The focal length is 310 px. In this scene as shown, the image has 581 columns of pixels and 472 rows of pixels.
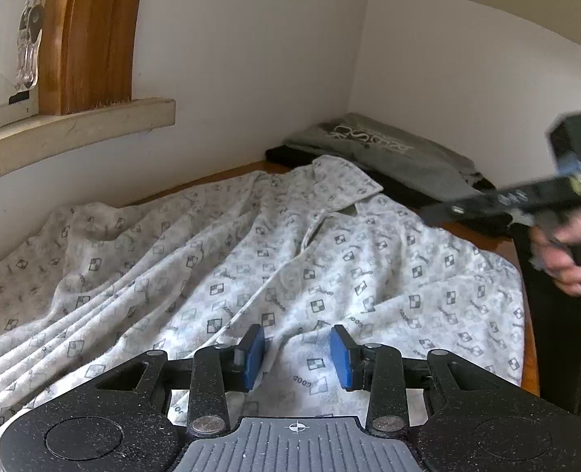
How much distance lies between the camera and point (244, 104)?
41.2 cm

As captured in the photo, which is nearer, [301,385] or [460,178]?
[301,385]

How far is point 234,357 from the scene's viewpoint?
0.104 m

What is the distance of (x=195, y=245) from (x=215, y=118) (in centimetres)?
22.4

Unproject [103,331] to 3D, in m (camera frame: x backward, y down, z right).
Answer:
(-0.143, 0.051, -0.105)

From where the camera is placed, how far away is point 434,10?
515 millimetres

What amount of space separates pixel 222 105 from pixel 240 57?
73mm

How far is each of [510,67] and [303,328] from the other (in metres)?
0.718

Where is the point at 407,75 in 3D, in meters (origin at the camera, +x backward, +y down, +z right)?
(-0.619, -0.381, 0.269)

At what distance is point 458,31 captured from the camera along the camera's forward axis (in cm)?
50.9

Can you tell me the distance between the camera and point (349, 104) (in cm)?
71.7

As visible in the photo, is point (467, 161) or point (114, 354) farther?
point (467, 161)

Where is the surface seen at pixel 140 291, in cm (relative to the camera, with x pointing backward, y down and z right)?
(-17.0, 3.2, -9.2)

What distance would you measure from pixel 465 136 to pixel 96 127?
0.699 m

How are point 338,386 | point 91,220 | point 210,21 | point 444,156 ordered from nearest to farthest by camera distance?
point 338,386 → point 91,220 → point 210,21 → point 444,156

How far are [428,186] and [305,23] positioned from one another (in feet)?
1.134

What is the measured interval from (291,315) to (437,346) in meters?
0.091

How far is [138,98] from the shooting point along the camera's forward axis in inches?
10.43

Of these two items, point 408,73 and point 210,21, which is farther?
point 408,73

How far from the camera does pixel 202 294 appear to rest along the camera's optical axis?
190 mm

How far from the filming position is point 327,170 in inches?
13.59

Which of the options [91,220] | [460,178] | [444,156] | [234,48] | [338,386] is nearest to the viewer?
[338,386]

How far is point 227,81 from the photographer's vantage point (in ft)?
1.194
